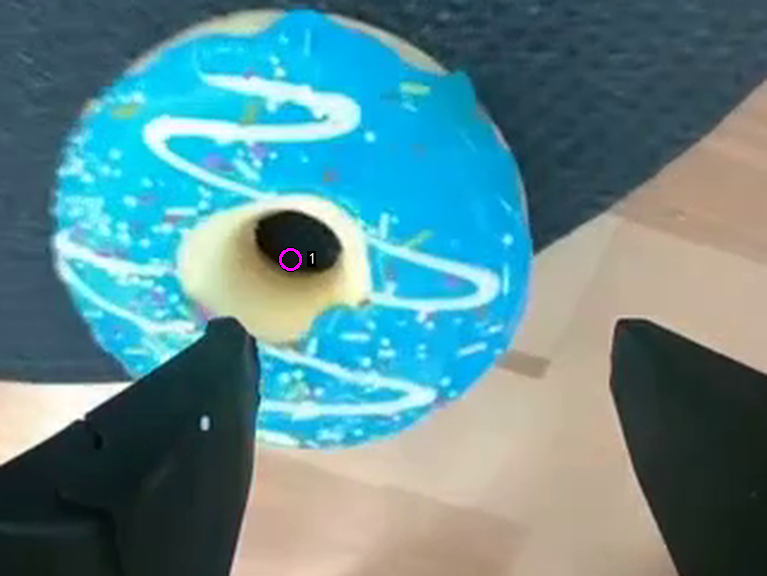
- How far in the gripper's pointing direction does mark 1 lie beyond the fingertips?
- 3.1 cm
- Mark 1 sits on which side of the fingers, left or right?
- Left
